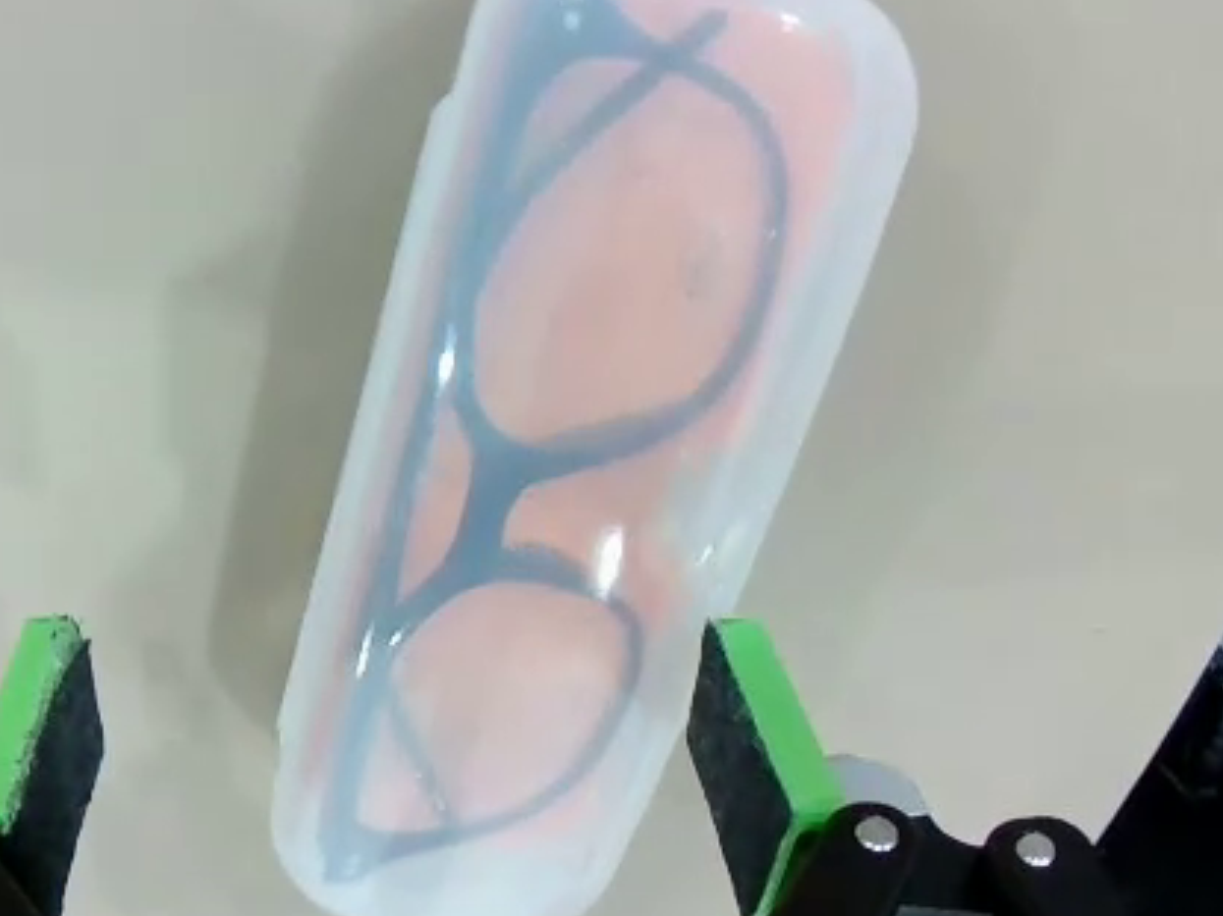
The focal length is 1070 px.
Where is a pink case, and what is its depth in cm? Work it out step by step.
Location: (605, 416)
Edges: (370, 370), (775, 508)
Apparent size = √((775 − 370)² + (508 − 370)²) = 428 px
Real size ≈ 7.0 cm
Depth = focal length × real size / apparent size = 1070 × 7.0 / 428 = 17.5 cm
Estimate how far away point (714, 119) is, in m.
0.145
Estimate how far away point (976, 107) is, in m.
0.156
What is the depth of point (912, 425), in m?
0.174
